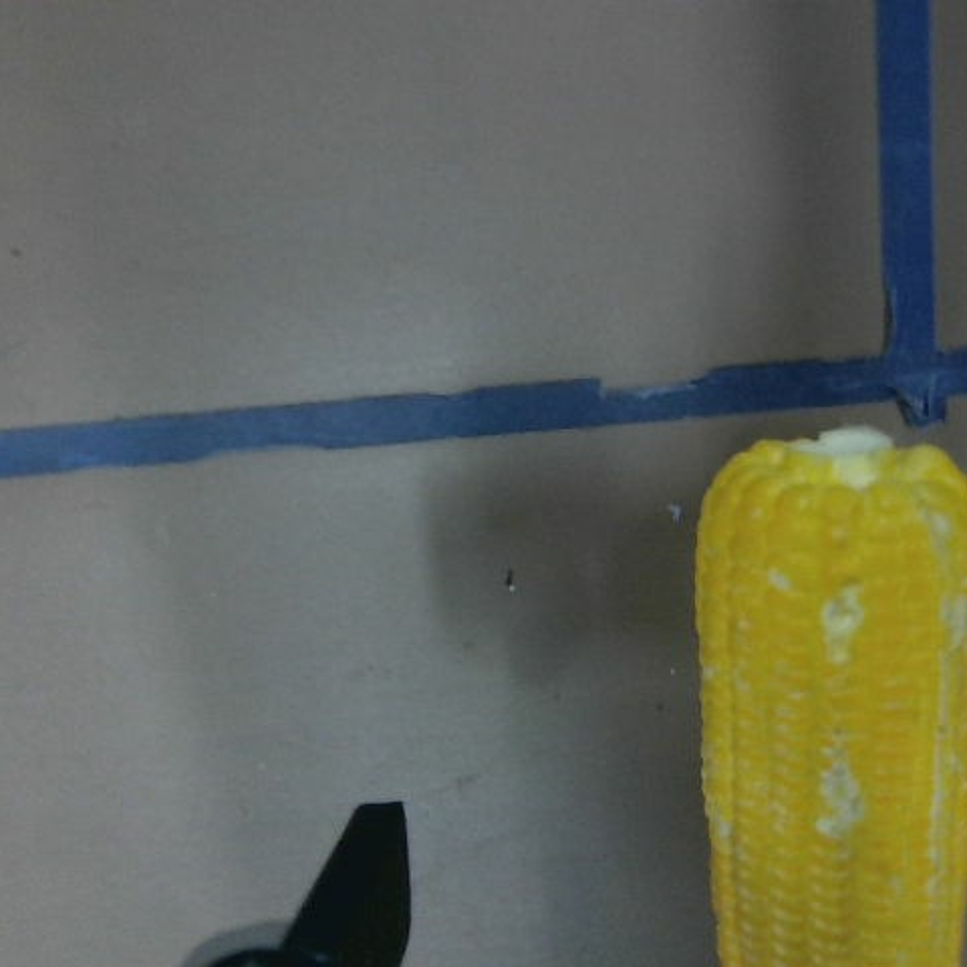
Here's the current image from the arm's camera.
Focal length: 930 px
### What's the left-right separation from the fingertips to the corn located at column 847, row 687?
Right: 20 mm.

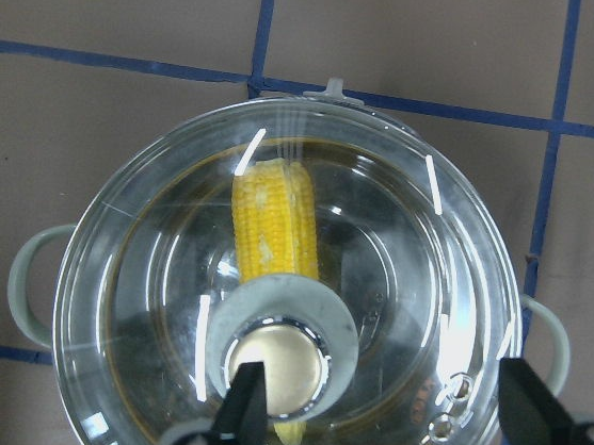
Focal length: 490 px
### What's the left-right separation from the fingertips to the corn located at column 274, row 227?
Left: 53 mm.

